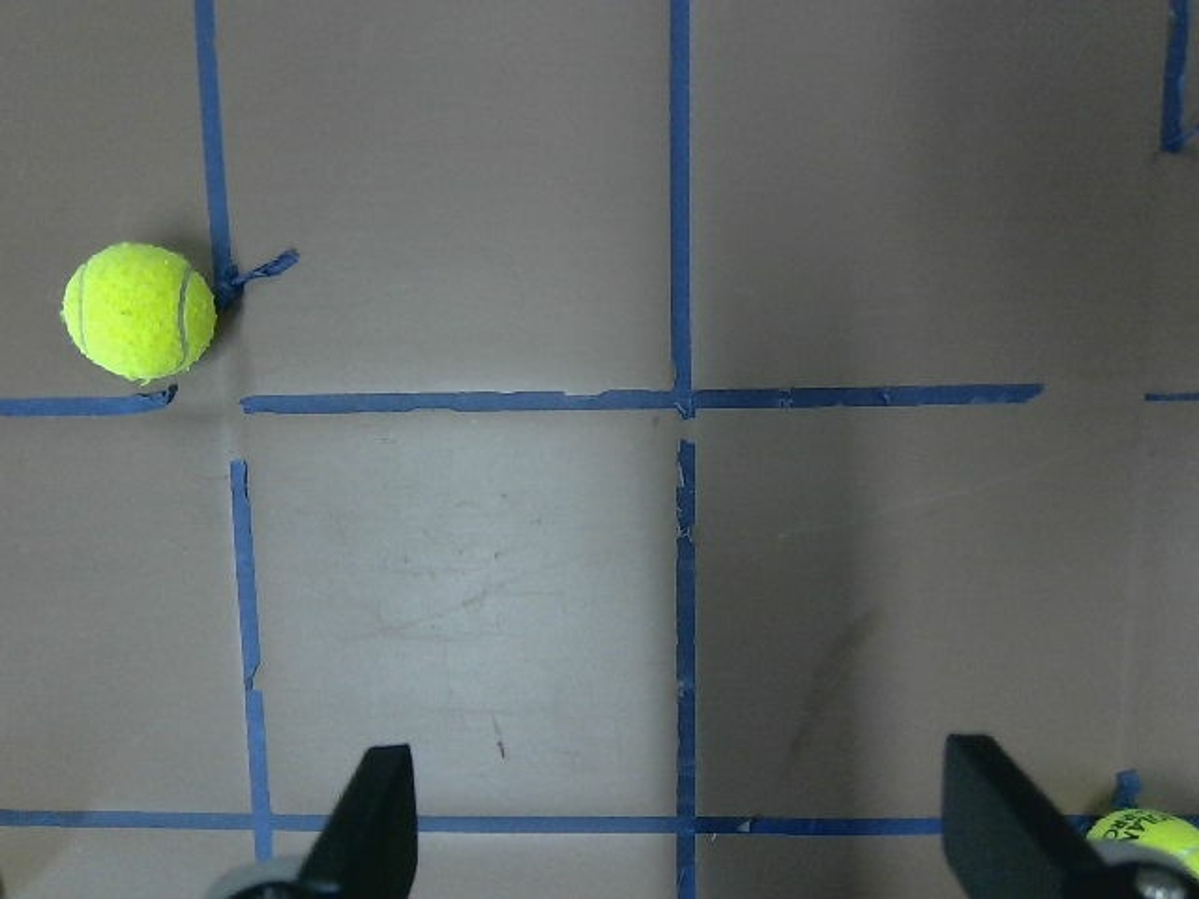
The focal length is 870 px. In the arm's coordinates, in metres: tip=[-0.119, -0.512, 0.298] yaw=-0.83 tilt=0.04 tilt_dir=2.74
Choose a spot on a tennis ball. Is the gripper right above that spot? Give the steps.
Tennis ball: at (139, 309)
Going straight down, the gripper lands at: (648, 491)
Offset right in the picture ≈ -0.237 m
Offset up in the picture ≈ 0.096 m
Picture right, in the arm's axes = (cos(yaw), sin(yaw)) = (cos(-0.83), sin(-0.83)) = (0.675, -0.738)
Picture up, in the arm's axes = (-sin(yaw), cos(yaw)) = (0.738, 0.675)
Move = offset right × picture right + offset up × picture up = -0.237 × (0.675, -0.738) + 0.096 × (0.738, 0.675) = (-0.089, 0.240) m
Target = tip + move = (-0.119, -0.512) + (-0.089, 0.240) = (-0.208, -0.272) m
Length of the move = √((-0.089)² + 0.240²) = 0.256 m
Lined up (within 0.02 m)? 0.256 ≥ 0.02, so no
